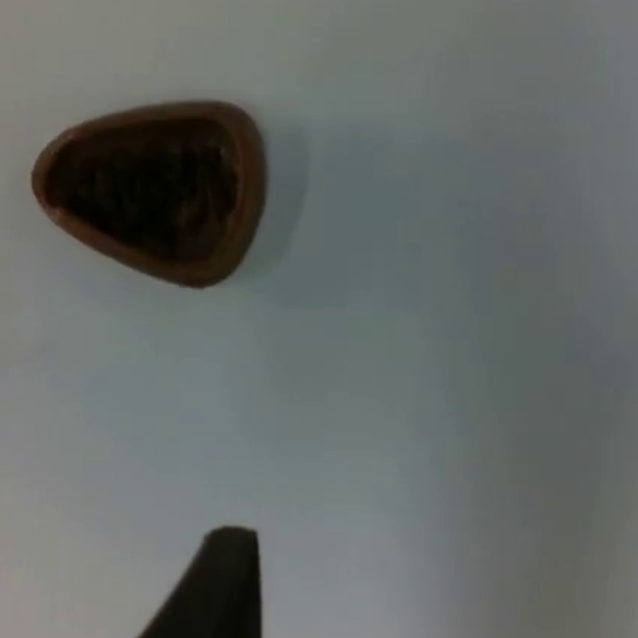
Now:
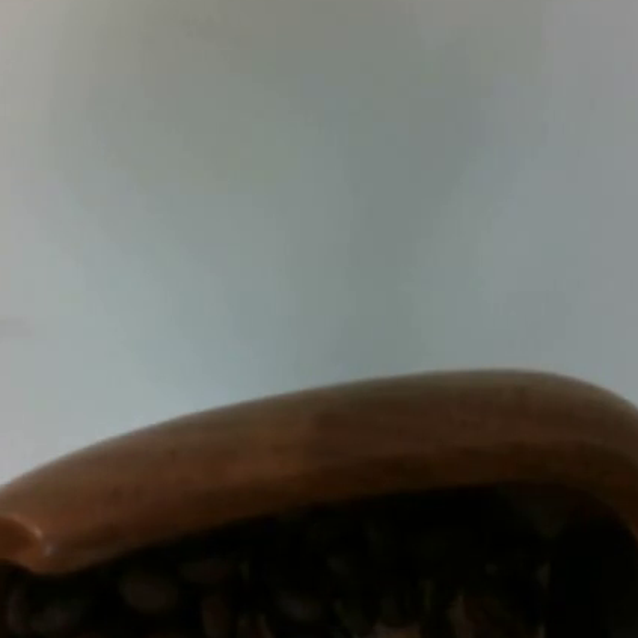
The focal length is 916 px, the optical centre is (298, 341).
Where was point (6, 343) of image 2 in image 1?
[50, 364]
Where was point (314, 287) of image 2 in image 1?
[276, 292]
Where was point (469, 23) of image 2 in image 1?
[366, 85]
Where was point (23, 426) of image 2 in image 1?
[65, 427]
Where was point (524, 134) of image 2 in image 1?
[424, 155]
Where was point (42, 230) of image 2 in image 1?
[72, 277]
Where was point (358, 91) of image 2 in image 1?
[290, 145]
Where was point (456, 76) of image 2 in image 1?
[362, 122]
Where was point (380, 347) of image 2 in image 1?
[336, 333]
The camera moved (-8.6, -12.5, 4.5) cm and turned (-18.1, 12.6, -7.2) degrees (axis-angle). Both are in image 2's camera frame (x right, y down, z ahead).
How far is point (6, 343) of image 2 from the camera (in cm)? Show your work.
In image 1: (50, 364)
Lens distortion: small
Corrected for the turn = (50, 364) rotated by (18.1, -12.6, 7.2) degrees = (-186, 3)
Disparity in y = 3 - 343 = -340 px
Pixels from centre = 3 - 341 = -338 px
Depth = (focal length * move down - pixels from centre * move ahead) / disparity = (916 * (-12.5) - (-338) * 4.5) / (-340) = (-11450 - (-1521)) / (-340) = -9929 / (-340) = 29.2 cm
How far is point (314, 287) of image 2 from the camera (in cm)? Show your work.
In image 1: (276, 292)
Lens distortion: small
Corrected for the turn = (276, 292) rotated by (18.1, -12.6, 7.2) degrees = (86, -37)
Disparity in y = -37 - 287 = -324 px
Pixels from centre = -37 - 341 = -378 px
Depth = (focal length * move down - pixels from centre * move ahead) / disparity = (916 * (-12.5) - (-378) * 4.5) / (-324) = (-11450 - (-1701)) / (-324) = -9749 / (-324) = 30.1 cm
